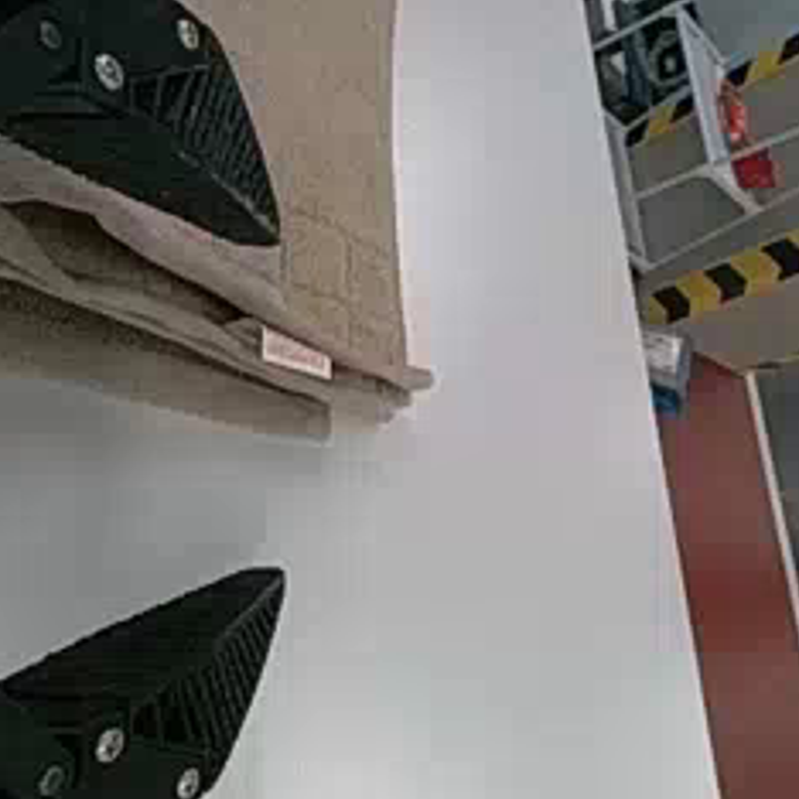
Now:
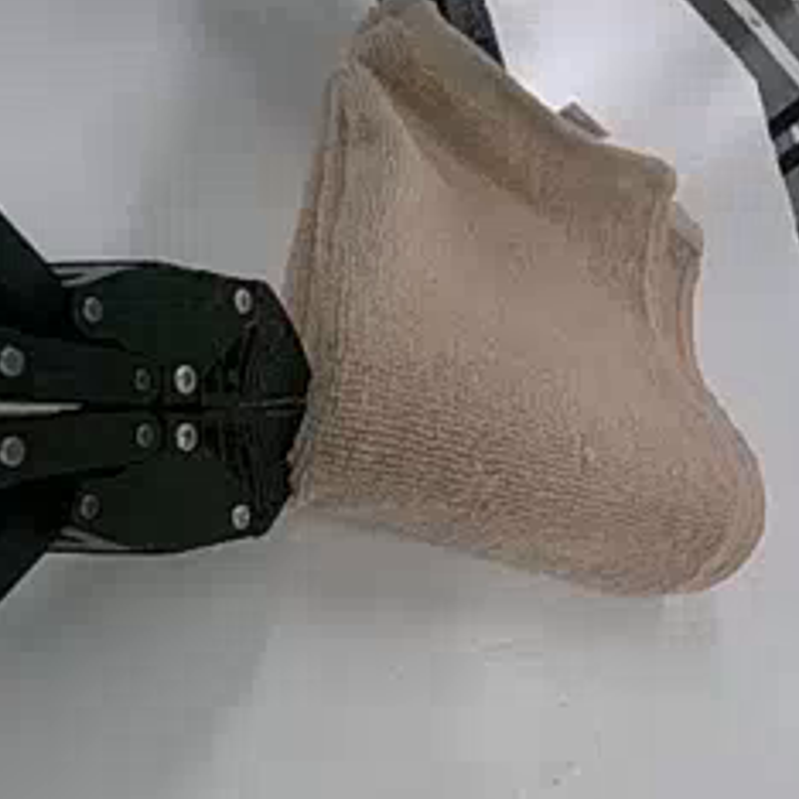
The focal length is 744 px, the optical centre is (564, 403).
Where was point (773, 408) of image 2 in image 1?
[506, 23]
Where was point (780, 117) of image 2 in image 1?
out of view
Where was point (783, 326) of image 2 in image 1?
out of view
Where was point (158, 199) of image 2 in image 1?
out of view
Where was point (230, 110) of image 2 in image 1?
out of view
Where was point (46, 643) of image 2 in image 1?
out of view
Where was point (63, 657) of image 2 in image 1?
out of view
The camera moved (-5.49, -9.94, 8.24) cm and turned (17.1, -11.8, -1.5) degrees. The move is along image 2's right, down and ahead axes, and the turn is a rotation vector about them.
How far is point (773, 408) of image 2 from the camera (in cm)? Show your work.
Same point in image 1: (506, 23)
Lens distortion: small
Without the rotation = (506, 23) rotated by (-17.1, 11.8, 1.5) degrees = (665, 272)
Shift in y = 272 - 408 = -136 px
Pixels from centre = 272 - 403 = -131 px
Depth = (focal length * move down - pixels from centre * move ahead) / shift = (744 * (-9.94) - (-131) * 8.24) / (-136) = (-7395.36 - (-1079.44)) / (-136) = -6315.92 / (-136) = 46.4 cm
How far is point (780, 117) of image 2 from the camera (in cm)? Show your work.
Same point in image 1: out of view, so can't triangulate
Estimated depth ≈ 205.1 cm
